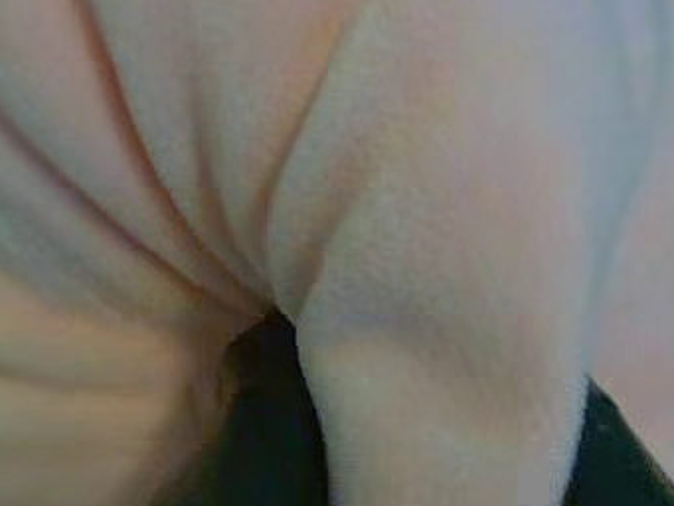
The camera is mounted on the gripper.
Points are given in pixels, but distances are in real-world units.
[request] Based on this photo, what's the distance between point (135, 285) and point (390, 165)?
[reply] 4.0 cm
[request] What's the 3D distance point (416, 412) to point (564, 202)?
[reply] 2.0 cm
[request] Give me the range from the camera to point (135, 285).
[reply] 9.1 cm
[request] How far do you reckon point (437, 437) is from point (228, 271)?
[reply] 3.1 cm
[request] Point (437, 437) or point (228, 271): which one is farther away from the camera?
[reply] Point (228, 271)
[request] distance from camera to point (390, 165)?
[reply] 6.3 cm
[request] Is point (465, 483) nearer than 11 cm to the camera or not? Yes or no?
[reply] Yes
